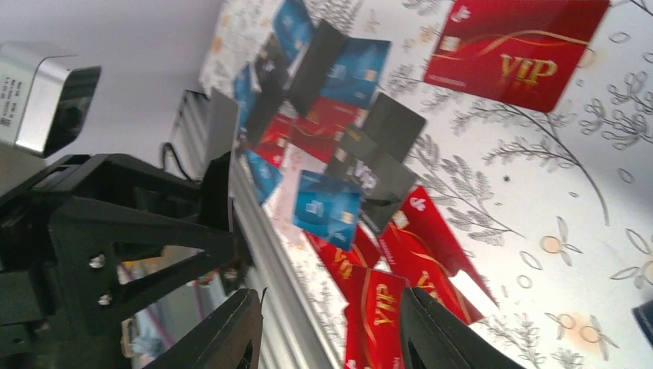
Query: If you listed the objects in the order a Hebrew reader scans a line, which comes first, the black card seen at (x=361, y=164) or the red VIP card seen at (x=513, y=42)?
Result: the red VIP card
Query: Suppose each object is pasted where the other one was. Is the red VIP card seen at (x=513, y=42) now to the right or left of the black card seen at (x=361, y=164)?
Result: left
